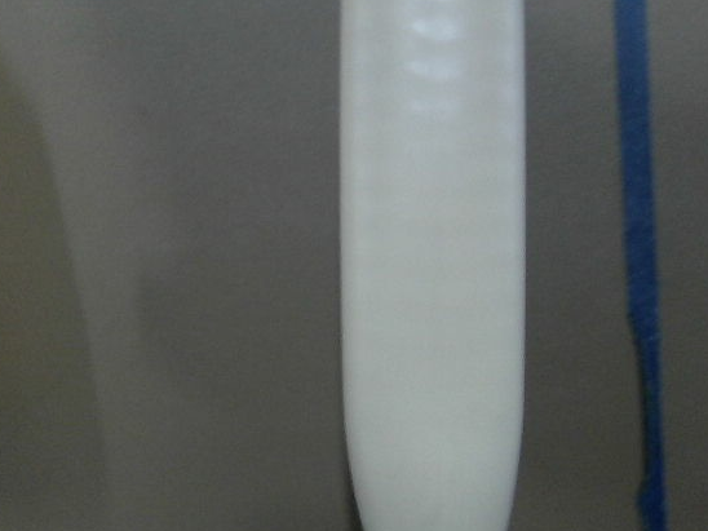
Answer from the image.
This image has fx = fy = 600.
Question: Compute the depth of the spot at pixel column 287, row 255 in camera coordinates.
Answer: 21.5 cm

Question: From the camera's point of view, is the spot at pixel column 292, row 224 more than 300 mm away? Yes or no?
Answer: no

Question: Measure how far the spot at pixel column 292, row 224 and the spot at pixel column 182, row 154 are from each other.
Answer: 4.7 cm

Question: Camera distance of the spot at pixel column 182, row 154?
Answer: 21.7 cm

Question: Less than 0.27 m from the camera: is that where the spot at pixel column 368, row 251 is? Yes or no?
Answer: yes

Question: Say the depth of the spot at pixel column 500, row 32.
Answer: 12.3 cm

